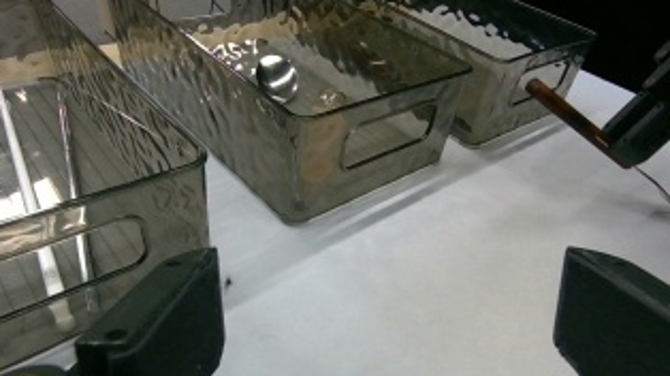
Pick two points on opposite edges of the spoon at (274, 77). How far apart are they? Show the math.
Actual size ≈ 3.4 cm
Endpoints: (257, 77), (297, 77)
Size in pixels = 297 - 257 = 40 px
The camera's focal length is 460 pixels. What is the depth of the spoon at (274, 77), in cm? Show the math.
Distance from the camera = focal length × actual size / size in pixels = 460 × 3.4 / 40 = 39.1 cm
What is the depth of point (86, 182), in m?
0.289
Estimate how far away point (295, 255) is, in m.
0.273
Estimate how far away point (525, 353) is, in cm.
24.5
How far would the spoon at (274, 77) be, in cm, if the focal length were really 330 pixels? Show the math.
Distance from the camera = focal length × actual size / size in pixels = 330 × 3.4 / 40 = 28.1 cm
